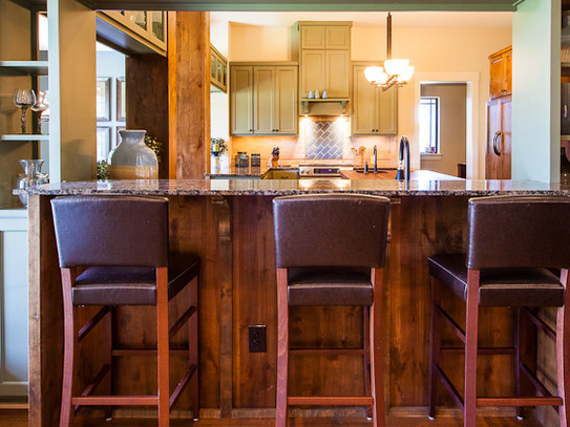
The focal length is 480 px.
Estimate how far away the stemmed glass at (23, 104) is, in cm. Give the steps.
Opposite edges: (15, 90), (26, 132)
True span ≈ 20.4 cm
Apparent span = √((26 - 15)² + (132 - 90)²) = 43 px
Distance = focal length · true span / apparent span = 480 · 20.4 / 43 = 227.7 cm
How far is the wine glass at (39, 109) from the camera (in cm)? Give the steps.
Opposite edges: (40, 90), (40, 133)
True span ≈ 20.8 cm
Apparent span = 133 - 90 = 43 px
Distance = focal length · true span / apparent span = 480 · 20.8 / 43 = 232.2 cm
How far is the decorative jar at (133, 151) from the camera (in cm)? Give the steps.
Opposite edges: (133, 129), (133, 179)
True span ≈ 24.1 cm
Apparent span = 179 - 129 = 50 px
Distance = focal length · true span / apparent span = 480 · 24.1 / 50 = 231.4 cm
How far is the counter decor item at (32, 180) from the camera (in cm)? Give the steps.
Opposite edges: (26, 159), (26, 206)
True span ≈ 22.1 cm
Apparent span = 206 - 159 = 47 px
Distance = focal length · true span / apparent span = 480 · 22.1 / 47 = 225.7 cm
